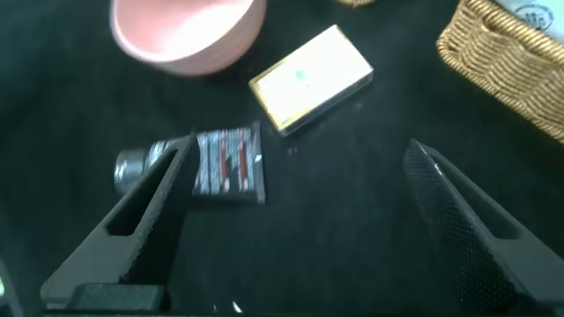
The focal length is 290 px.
In this image, the depth of the tube near x=227, y=165 is roughly 26 cm.
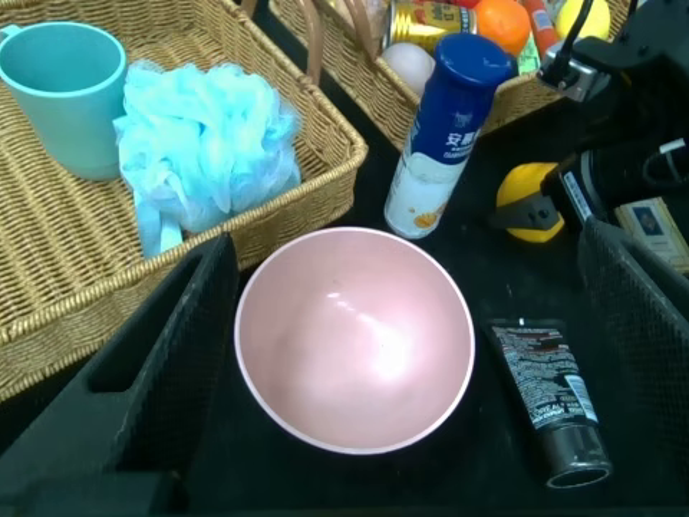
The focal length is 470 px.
In this image, the depth of the pink bowl near x=355, y=338 is roughly 35 cm.
